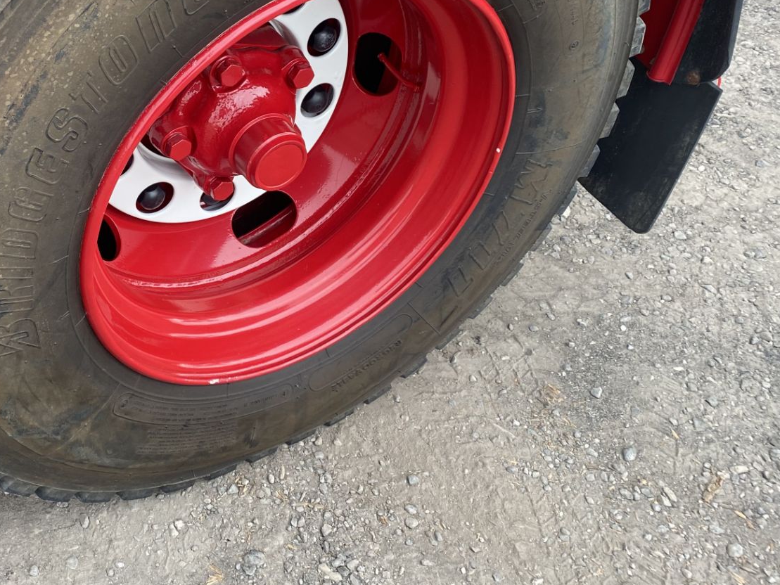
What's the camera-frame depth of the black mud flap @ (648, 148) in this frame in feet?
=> around 5.9 feet
